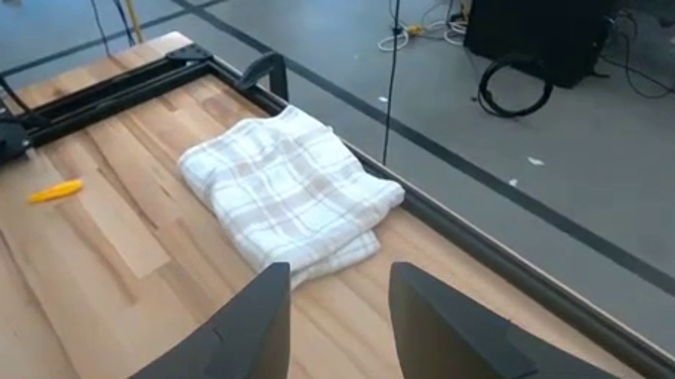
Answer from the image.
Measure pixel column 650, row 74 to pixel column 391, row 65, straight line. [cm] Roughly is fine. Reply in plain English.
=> Roughly 126 cm.
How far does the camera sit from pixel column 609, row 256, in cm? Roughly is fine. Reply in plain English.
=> About 165 cm.
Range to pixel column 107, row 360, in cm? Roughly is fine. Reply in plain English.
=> Approximately 44 cm.
